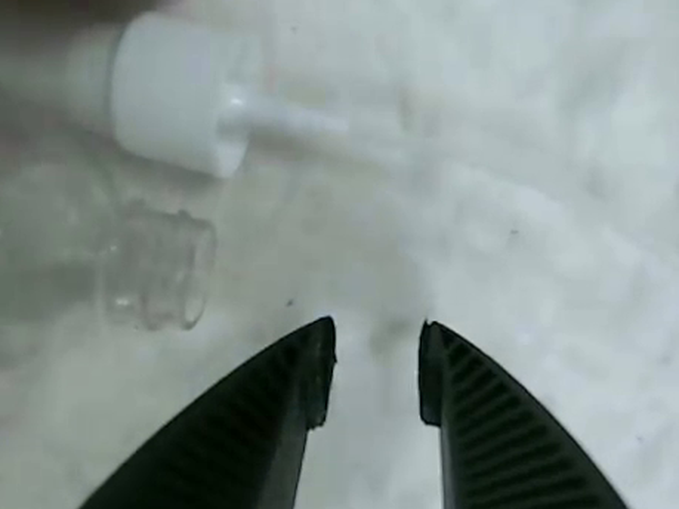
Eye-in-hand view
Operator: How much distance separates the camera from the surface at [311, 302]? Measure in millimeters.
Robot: approximately 141 millimeters
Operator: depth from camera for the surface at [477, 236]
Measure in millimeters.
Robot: approximately 134 millimeters
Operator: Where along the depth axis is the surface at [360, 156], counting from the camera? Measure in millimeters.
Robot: approximately 132 millimeters
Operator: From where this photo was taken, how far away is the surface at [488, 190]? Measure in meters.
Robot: approximately 0.131 meters
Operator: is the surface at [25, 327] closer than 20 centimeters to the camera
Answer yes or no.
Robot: yes
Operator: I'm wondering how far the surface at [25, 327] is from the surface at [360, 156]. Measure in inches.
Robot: approximately 3.1 inches
